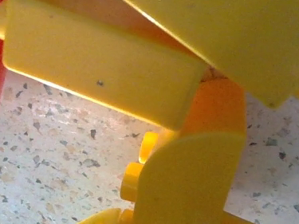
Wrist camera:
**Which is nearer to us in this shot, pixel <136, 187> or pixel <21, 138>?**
Closer: pixel <136, 187>

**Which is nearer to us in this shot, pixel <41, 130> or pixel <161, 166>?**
Closer: pixel <161, 166>

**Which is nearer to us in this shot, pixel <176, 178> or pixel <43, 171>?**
Closer: pixel <176, 178>

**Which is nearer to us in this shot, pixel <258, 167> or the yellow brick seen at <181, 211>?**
Closer: the yellow brick seen at <181, 211>

